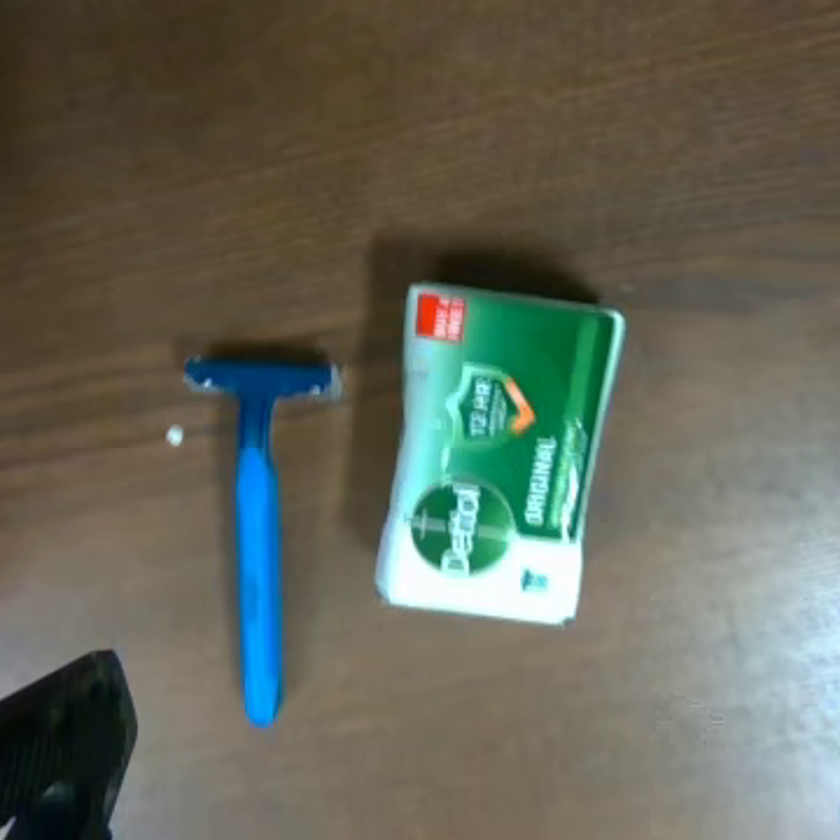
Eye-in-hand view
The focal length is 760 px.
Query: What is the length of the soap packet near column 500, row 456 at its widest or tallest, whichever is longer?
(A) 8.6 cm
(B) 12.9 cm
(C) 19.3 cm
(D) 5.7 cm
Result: A
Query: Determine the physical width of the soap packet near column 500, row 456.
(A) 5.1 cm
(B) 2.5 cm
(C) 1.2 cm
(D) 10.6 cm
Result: A
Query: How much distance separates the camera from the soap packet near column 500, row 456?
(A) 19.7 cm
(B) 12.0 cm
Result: A
